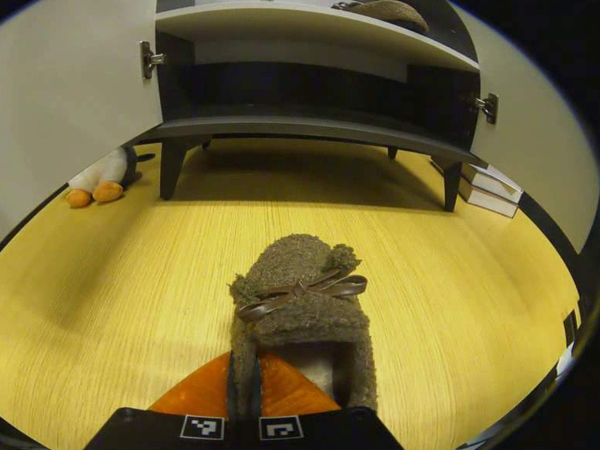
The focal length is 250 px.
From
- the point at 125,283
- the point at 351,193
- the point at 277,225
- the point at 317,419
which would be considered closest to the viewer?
the point at 317,419

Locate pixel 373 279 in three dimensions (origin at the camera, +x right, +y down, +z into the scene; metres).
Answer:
(0.076, 0.059, 0.235)

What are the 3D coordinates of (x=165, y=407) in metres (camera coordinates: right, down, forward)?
(-0.051, 0.084, 0.062)

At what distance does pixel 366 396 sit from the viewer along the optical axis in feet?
0.341

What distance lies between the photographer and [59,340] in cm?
11.7

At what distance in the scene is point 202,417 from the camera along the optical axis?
5.5 cm

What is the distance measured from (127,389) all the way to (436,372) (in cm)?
25.0

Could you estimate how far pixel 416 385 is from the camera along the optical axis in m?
0.141

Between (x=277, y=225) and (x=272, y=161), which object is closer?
(x=277, y=225)

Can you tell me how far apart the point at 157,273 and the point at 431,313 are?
276 mm

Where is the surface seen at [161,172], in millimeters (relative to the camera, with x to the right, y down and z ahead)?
(-190, -89, 300)

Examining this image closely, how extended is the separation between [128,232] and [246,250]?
0.161 meters

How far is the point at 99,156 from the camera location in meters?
0.148

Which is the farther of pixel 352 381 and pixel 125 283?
pixel 125 283

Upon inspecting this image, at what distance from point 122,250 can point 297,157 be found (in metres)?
0.377

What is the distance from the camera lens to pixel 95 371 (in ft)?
0.359

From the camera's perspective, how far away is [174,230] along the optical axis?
0.267 meters

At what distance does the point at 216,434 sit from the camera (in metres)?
0.047

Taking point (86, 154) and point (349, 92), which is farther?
point (349, 92)

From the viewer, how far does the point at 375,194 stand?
0.386 metres

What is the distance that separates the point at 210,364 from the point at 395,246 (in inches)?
9.66

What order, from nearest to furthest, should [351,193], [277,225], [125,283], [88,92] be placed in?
[88,92]
[125,283]
[277,225]
[351,193]

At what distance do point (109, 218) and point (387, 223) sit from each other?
0.390 metres
